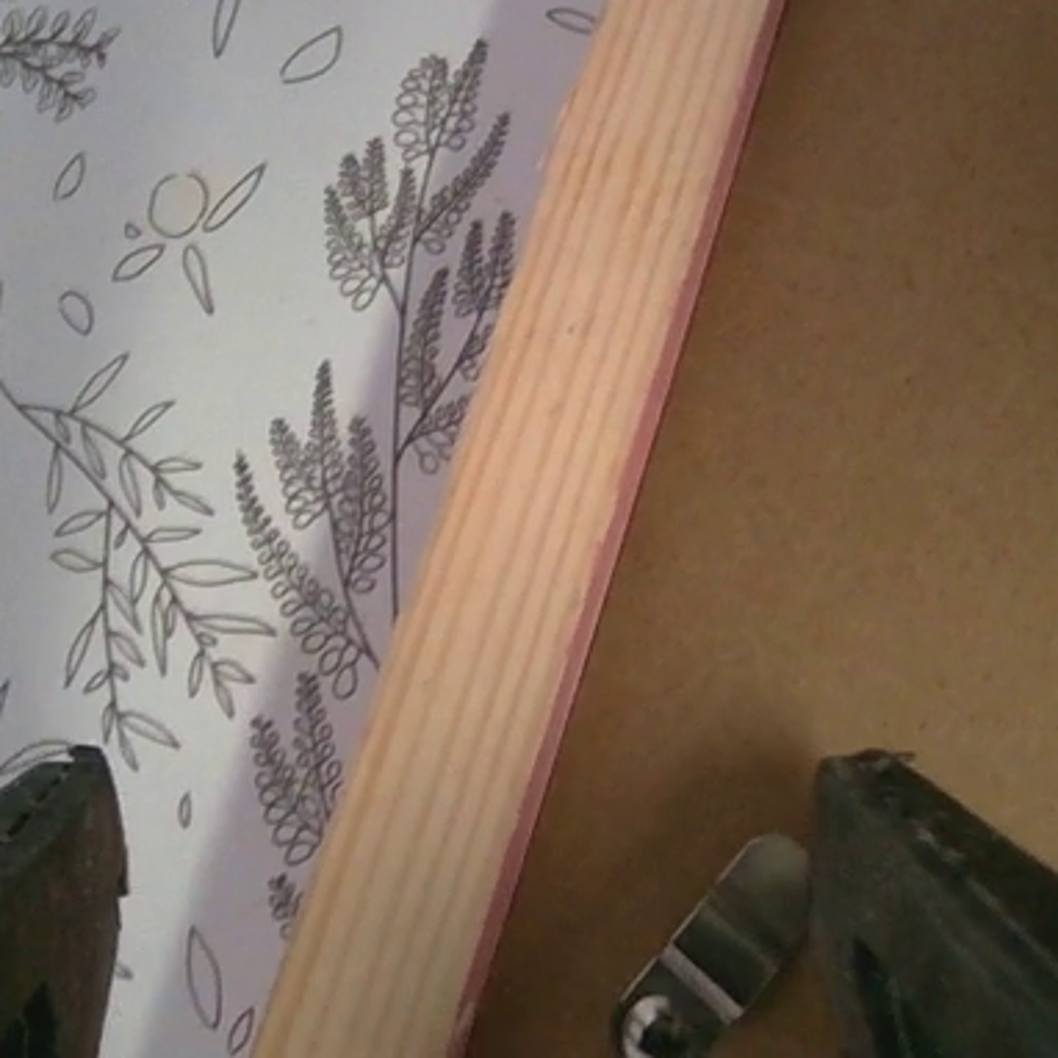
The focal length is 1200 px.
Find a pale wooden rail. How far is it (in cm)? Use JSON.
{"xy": [378, 981], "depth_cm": 9.7}
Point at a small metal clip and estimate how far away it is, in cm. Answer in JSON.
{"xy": [738, 940], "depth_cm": 9.6}
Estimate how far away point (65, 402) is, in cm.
14.1
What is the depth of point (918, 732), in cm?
9.9
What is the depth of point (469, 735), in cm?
10.0
